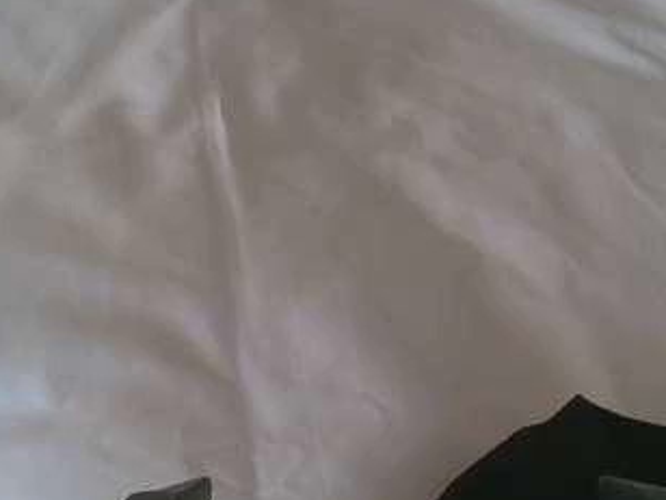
[request] Straight-line distance, point 571,429 to point 545,172? Use centimetres.
[reply] about 21.7 cm
[request] Where along the depth axis is point 418,206, counting from the camera? Use centimetres.
[reply] about 39.0 cm
[request] Which one is less deep in the scene, point 545,172 or point 72,280?
[reply] point 72,280
[request] Along the viewing direction, how far away is point 29,221? Use centimetres.
[reply] about 31.6 cm
[request] I'd like the distance from the camera to point 403,206. Use centimetres.
[reply] about 38.6 cm
[request] Check whether the distance from the camera to point 401,321 exceeds 10 cm. Answer yes or no.
[reply] yes
